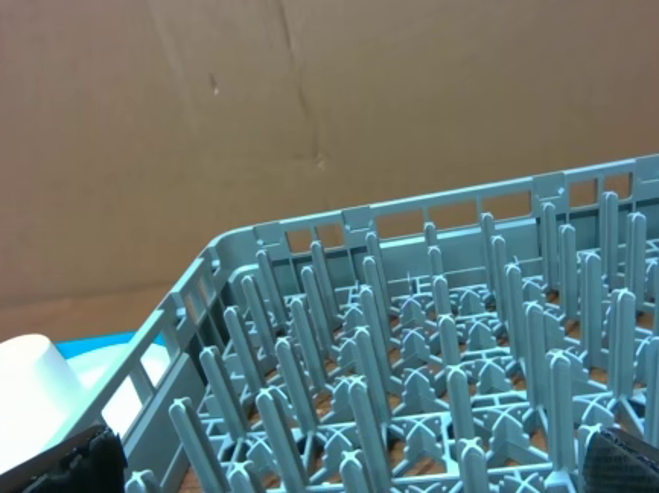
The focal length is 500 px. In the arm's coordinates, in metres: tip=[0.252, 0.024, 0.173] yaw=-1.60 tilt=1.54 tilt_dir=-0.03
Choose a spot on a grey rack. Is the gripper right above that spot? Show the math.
Grey rack: at (510, 397)
Going straight down, the gripper lands: below the image
Offset right in the image ≈ 0.075 m
Offset up in the image ≈ 0.196 m
Image right, in the arm's axes = (cos(yaw), sin(yaw)) = (cos(-1.60), sin(-1.60)) = (-0.029, -1.000)
Image up, in the arm's axes = (-sin(yaw), cos(yaw)) = (1.000, -0.029)
Move = offset right × image right + offset up × image up = 0.075 × (-0.029, -1.000) + 0.196 × (1.000, -0.029) = (0.194, -0.081) m
Target = tip + move = (0.252, 0.024) + (0.194, -0.081) = (0.446, -0.057) m
Length of the move = √(0.194² + (-0.081)²) = 0.210 m
Lined up (within 0.02 m)? 0.210 ≥ 0.02, so no
